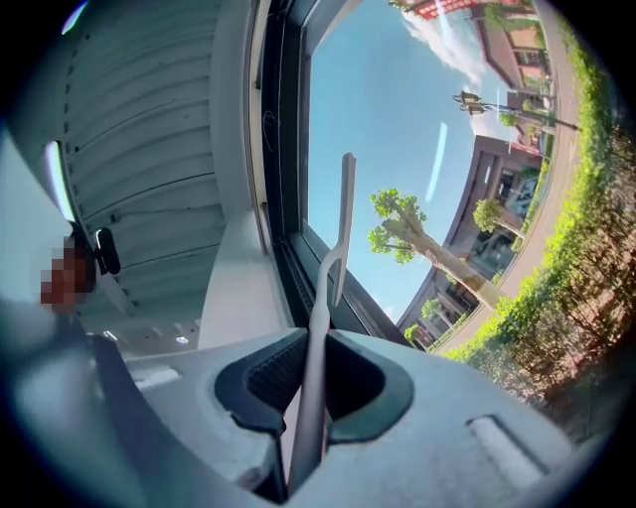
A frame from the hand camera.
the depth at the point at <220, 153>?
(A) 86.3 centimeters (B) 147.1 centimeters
A
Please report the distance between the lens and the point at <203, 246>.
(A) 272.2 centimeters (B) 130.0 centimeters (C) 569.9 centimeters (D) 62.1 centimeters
B
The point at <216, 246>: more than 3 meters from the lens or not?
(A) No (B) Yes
A
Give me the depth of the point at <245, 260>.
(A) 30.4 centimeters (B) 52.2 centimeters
B
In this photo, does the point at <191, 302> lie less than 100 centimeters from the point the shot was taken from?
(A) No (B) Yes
A
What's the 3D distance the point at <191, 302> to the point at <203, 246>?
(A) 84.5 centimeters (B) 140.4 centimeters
A
